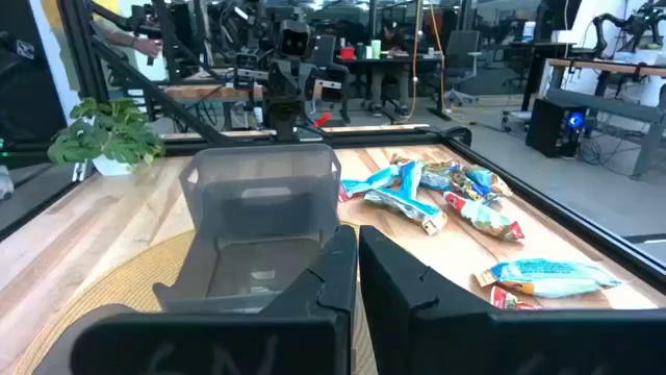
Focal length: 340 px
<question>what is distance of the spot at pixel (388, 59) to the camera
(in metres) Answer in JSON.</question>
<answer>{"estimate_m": 4.148}</answer>
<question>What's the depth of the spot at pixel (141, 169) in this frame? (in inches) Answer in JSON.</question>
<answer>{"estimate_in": 25.8}</answer>
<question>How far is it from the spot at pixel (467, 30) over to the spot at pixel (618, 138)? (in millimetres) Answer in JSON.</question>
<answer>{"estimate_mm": 2535}</answer>
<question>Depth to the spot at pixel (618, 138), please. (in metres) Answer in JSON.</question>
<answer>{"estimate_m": 2.921}</answer>
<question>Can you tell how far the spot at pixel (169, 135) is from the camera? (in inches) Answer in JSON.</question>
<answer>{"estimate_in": 31.6}</answer>
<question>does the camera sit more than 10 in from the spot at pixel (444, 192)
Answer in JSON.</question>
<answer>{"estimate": true}</answer>
